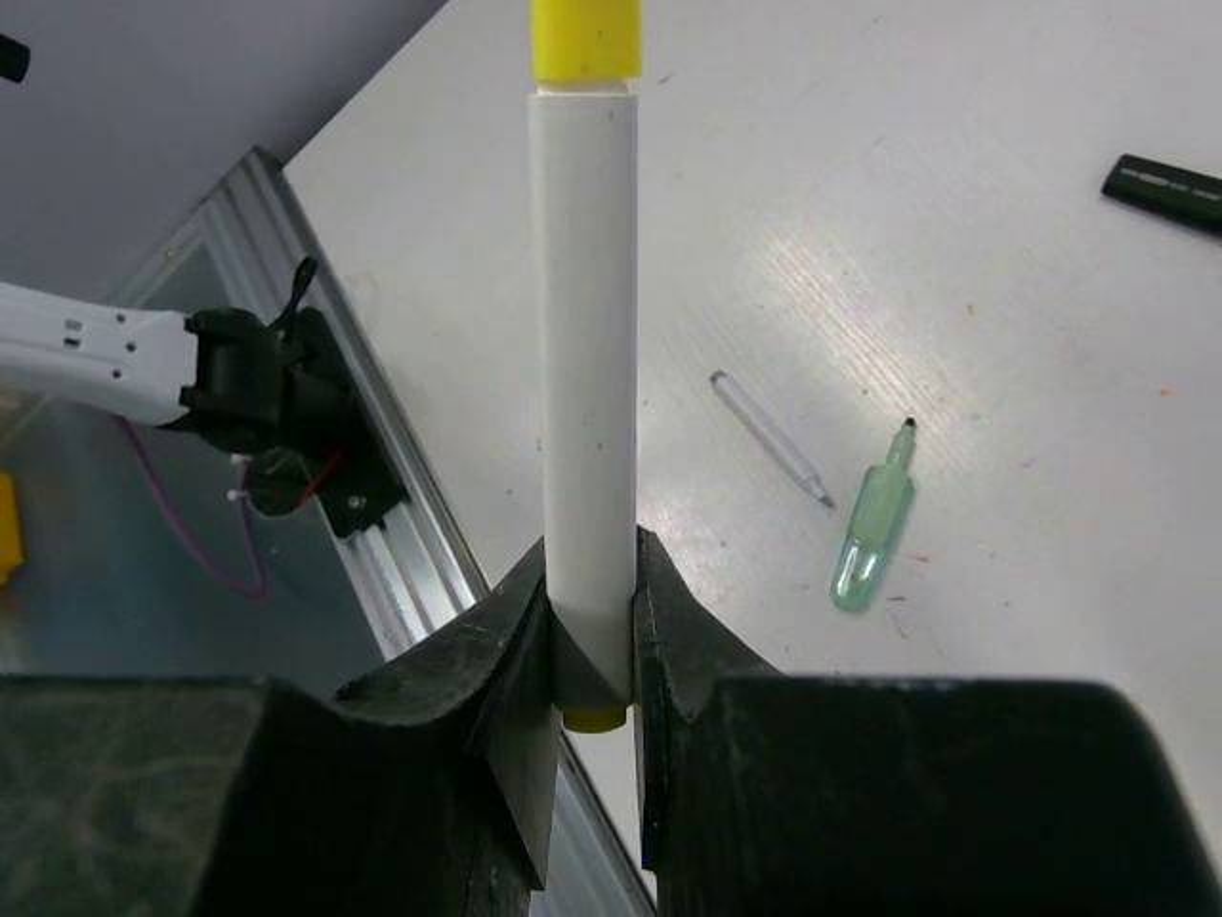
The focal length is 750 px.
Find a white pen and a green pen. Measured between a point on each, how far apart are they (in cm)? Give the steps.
White pen: pixel (739, 402), depth ~ 47.9 cm
Green pen: pixel (884, 497), depth ~ 42.6 cm
Difference in the image plane ~ 9.5 cm
Depth difference = 47.9 - 42.6 = 5.3 cm
Straight-line distance = sqrt(difference in the image plane**2 + depth difference**2) = sqrt(9.5**2 + 5.3**2) = 10.9 cm
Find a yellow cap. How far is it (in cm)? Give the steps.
Position in the image: (587, 39)
Edges: (533, 41), (640, 41)
Size in the image = 640 - 533 = 107 px
True size ~ 1.1 cm
Distance = focal length * true size / size in the image = 750 * 1.1 / 107 = 7.7 cm
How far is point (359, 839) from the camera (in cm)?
4.5
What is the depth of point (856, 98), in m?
0.484
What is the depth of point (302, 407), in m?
0.546
